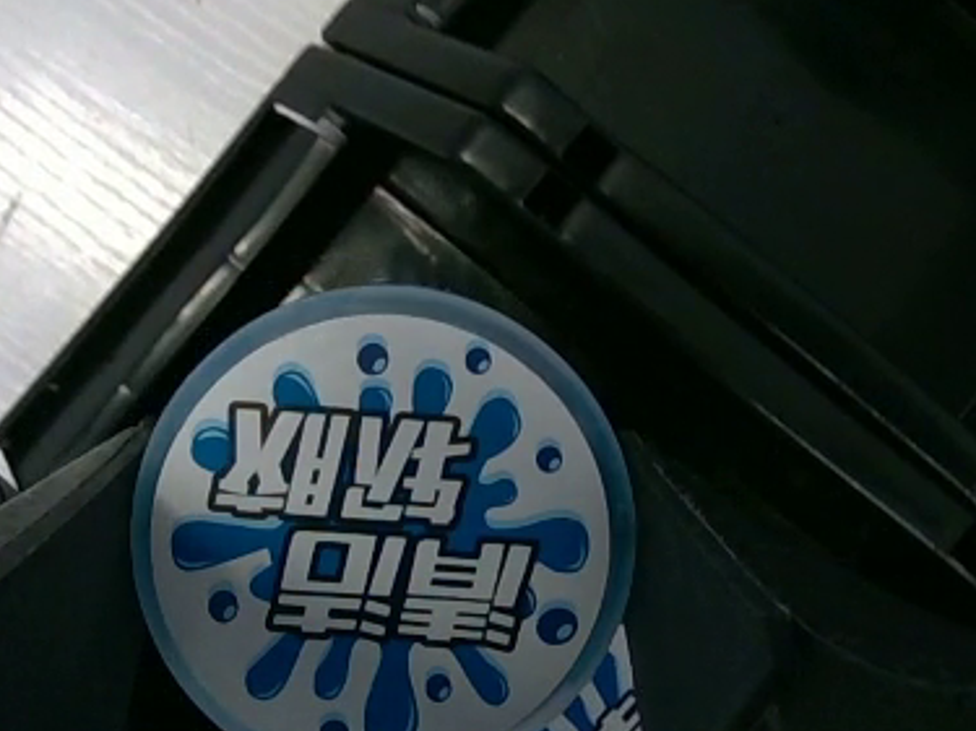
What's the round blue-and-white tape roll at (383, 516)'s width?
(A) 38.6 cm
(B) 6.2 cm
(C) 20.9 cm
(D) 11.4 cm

B

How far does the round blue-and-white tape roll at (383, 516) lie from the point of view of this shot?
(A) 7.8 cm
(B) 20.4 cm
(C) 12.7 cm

C

